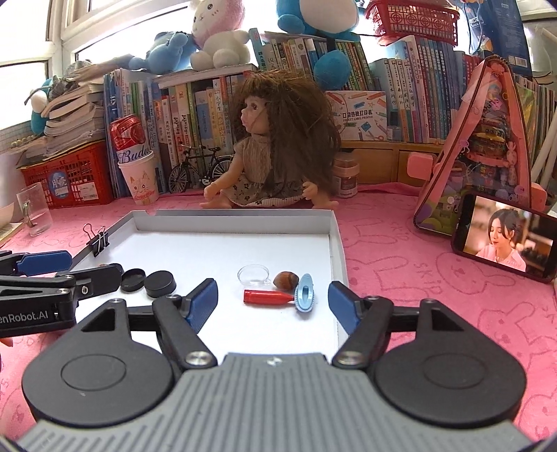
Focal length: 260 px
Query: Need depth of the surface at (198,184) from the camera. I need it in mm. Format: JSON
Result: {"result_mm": 523}
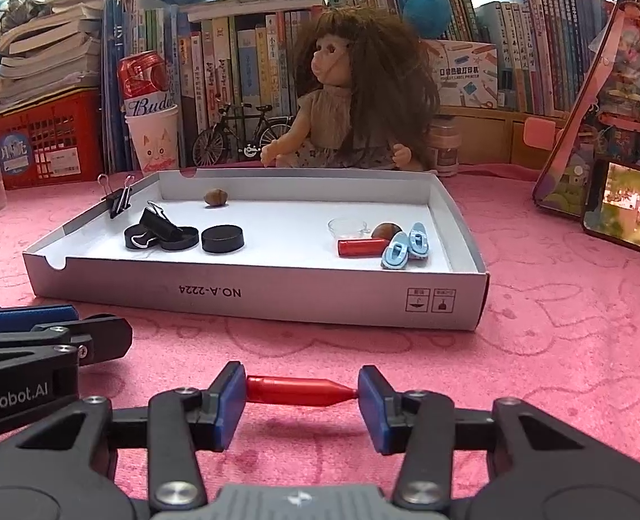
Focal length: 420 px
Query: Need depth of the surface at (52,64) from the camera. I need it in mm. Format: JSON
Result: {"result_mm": 516}
